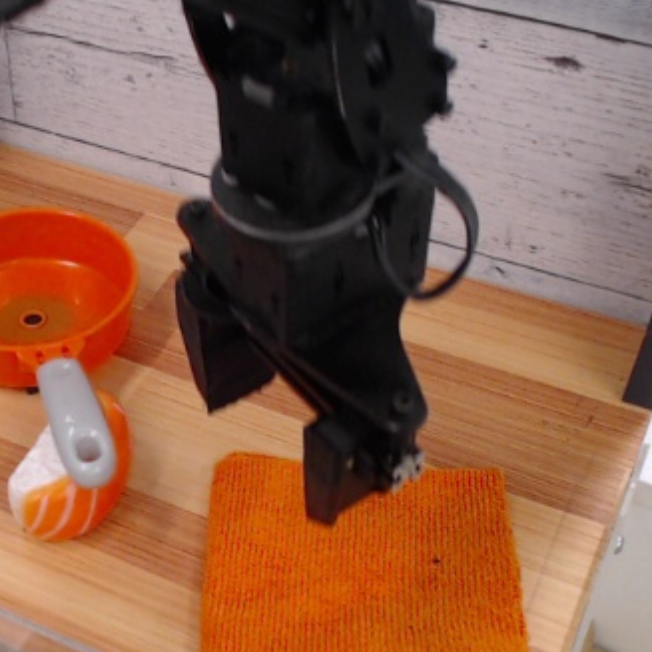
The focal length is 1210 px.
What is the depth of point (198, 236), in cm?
34.6
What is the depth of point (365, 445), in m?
0.32
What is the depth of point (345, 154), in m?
0.28
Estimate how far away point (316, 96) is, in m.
0.26
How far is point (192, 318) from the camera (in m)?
0.36
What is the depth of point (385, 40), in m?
0.25
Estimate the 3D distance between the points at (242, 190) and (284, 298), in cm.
3.0
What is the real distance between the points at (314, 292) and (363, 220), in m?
0.02
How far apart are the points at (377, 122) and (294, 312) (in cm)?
5.9
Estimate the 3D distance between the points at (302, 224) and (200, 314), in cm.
7.6
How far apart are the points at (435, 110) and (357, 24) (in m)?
0.05
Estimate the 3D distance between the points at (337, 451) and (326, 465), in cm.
1.0
